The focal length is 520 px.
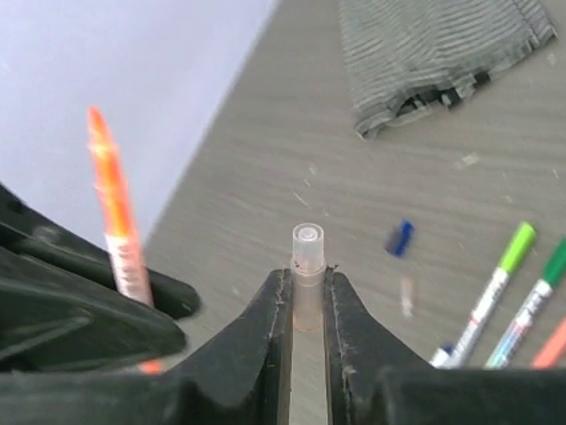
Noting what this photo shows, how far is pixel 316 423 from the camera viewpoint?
0.464 meters

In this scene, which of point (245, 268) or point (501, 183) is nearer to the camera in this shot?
point (501, 183)

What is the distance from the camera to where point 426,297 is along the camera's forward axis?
44.9cm

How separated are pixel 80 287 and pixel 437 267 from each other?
0.336m

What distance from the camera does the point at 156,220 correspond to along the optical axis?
83.9 centimetres

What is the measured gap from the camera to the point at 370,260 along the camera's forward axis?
50.3cm

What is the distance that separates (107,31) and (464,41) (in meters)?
0.475

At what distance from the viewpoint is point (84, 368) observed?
20.7cm

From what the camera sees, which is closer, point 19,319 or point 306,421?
point 19,319

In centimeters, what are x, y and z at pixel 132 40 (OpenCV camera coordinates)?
(-21.2, -24.3, 75.3)

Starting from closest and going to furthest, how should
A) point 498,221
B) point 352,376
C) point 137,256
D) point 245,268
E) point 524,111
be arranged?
point 352,376, point 137,256, point 498,221, point 524,111, point 245,268

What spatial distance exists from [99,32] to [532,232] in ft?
1.987

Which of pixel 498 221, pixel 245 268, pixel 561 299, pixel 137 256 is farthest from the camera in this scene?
pixel 245 268

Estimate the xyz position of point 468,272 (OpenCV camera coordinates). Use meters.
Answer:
(0.157, 0.051, 0.435)

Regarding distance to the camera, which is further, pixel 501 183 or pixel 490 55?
pixel 490 55

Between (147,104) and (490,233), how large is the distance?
54.6 centimetres

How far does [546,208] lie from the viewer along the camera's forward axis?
16.36 inches

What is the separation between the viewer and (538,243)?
16.03 inches

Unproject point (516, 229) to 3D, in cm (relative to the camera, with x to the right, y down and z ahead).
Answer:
(19.4, 1.4, 42.4)

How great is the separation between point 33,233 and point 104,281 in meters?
0.033

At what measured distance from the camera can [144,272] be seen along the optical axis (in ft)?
0.649

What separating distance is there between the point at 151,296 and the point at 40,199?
1.926ft

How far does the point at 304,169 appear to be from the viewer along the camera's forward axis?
618mm
